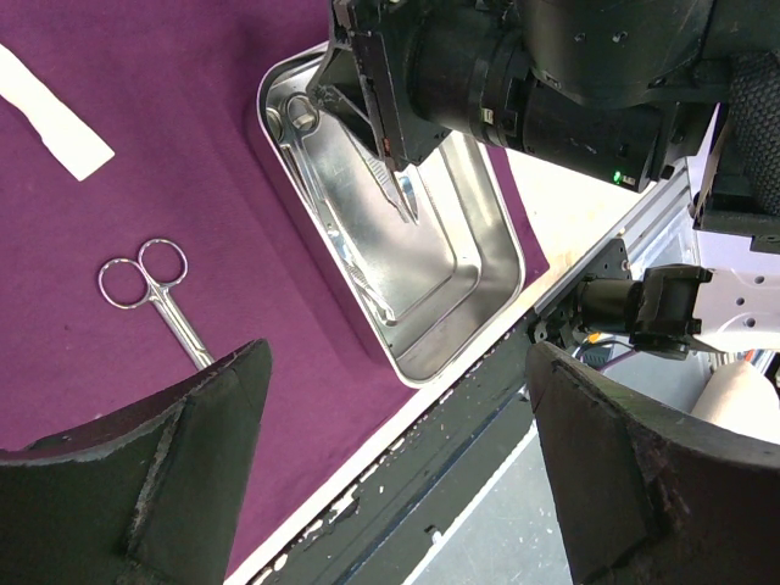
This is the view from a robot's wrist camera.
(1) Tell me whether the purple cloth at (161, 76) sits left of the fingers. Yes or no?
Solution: Yes
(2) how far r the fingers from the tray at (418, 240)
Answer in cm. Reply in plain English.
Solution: Measured at the fingertips, my distance to the tray at (418, 240) is 25.5 centimeters.
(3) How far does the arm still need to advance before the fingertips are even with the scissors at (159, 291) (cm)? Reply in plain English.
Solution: The along-axis distance from the fingertips to the scissors at (159, 291) works out to 9.7 centimeters.
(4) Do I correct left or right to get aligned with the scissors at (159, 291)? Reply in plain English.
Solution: From the hand's current position, the scissors at (159, 291) is to the left.
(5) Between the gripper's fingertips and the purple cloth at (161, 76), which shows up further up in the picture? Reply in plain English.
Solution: In the picture, the purple cloth at (161, 76) appears further up.
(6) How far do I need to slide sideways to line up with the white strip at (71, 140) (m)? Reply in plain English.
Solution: The left-right offset of the white strip at (71, 140) with respect to the end effector is 0.171 meters to the left.
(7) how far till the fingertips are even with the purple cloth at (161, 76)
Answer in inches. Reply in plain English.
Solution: The approach-axis offset between the TCP and the purple cloth at (161, 76) is 7.2 inches.
